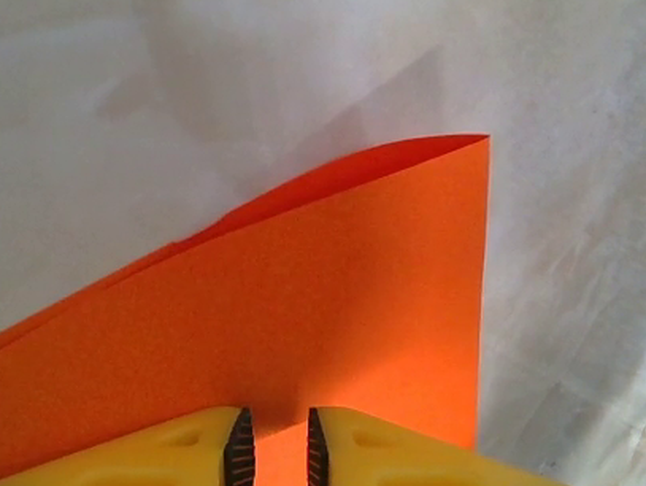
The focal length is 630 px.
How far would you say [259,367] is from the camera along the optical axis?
0.091m

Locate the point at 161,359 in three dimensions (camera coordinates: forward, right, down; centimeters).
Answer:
(7.9, -2.1, 1.5)

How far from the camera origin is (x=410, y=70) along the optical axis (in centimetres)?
9.4

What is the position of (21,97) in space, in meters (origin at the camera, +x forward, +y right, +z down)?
(0.058, -0.030, -0.014)

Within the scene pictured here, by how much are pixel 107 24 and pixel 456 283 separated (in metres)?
0.079

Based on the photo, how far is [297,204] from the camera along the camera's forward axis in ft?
0.285

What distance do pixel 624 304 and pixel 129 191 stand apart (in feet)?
0.514

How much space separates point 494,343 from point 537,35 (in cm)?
6.4

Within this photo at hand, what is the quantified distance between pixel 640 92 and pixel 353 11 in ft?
0.309

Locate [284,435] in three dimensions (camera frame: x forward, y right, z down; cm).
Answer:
(9.9, -0.6, 3.0)

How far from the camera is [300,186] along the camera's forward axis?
0.087m

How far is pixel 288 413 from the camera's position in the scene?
0.098 metres

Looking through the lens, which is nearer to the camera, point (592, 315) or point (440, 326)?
point (440, 326)

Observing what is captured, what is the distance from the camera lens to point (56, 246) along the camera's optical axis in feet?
0.216

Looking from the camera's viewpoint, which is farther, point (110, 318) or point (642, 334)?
point (642, 334)

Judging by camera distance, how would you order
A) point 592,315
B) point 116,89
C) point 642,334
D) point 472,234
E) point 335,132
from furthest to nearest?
point 642,334 > point 592,315 > point 472,234 > point 335,132 > point 116,89

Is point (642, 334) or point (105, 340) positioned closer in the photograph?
point (105, 340)

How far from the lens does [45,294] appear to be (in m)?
0.067

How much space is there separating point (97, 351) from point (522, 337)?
0.340 feet

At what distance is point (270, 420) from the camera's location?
0.315 ft

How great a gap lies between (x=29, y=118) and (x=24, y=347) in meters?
0.025

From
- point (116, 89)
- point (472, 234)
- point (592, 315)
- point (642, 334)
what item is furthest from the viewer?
point (642, 334)

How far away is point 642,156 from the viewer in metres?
0.159
